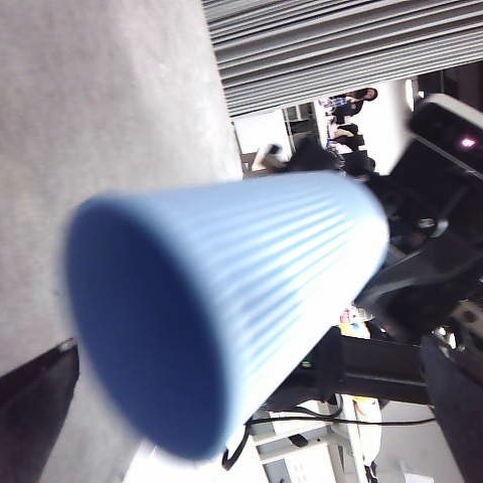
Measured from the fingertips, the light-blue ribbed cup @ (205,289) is 3.7 centimeters away.
